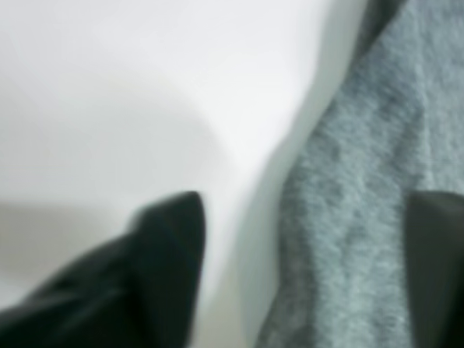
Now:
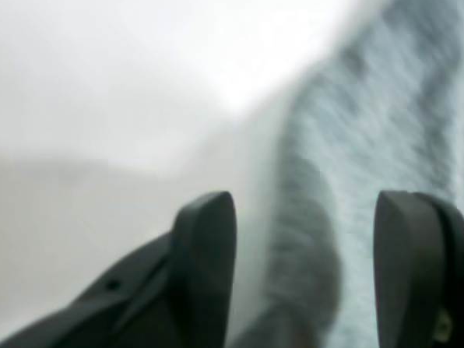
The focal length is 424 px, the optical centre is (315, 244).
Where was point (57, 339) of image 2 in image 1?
on the gripper
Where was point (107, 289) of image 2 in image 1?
on the gripper
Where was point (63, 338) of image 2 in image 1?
on the gripper
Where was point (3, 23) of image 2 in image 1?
out of view
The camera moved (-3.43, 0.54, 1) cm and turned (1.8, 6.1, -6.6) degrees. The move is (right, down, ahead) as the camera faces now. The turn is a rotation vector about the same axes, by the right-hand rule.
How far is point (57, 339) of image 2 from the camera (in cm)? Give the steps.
Match in image 1: it moves with the camera, so can't triangulate
Estimated depth ≈ 6.3 cm
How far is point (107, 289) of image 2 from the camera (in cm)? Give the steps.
Match in image 1: it moves with the camera, so can't triangulate
Estimated depth ≈ 7.8 cm
